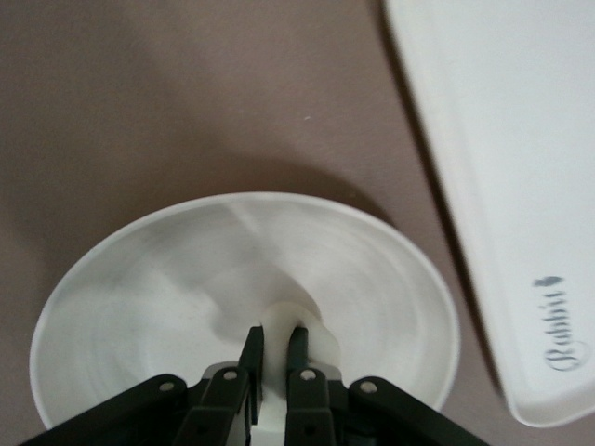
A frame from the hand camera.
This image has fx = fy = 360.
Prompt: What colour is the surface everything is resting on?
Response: Greyish brown.

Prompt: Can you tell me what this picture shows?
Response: A black gripper reaches over a round white dish with a smooth white object between its jaws, beside a white tray-like item with lettering, all on a brownish surface.

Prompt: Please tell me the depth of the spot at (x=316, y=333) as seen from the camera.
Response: 17.5 cm

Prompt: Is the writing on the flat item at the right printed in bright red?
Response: No, it's dark grey.

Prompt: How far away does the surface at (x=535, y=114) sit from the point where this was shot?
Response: 16.0 cm

